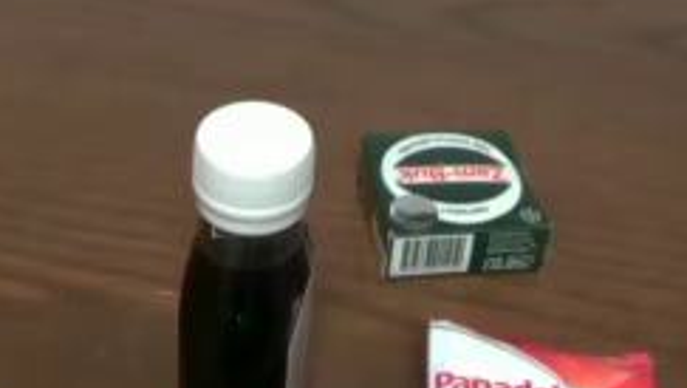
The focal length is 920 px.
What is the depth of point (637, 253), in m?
0.373
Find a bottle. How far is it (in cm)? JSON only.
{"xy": [247, 287], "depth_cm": 22.9}
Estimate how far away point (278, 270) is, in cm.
23.2
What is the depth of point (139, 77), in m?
0.446
